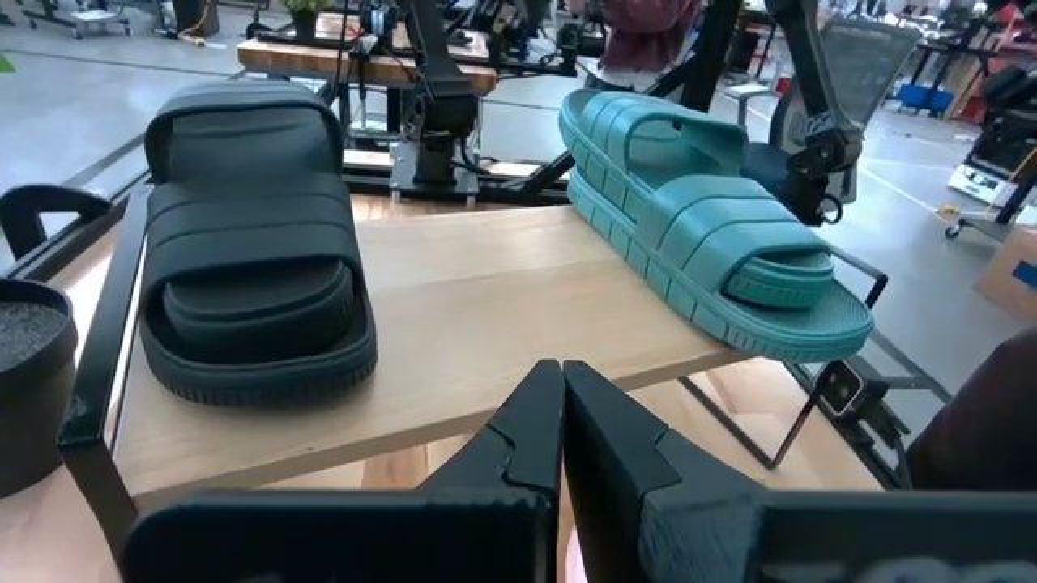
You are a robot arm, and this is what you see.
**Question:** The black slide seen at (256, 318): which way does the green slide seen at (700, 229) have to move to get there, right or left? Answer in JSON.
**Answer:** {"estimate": "left"}

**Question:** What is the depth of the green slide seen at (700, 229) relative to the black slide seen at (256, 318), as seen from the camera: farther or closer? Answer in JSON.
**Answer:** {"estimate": "farther"}

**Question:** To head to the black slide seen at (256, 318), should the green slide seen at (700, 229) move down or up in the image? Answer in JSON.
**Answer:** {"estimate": "down"}

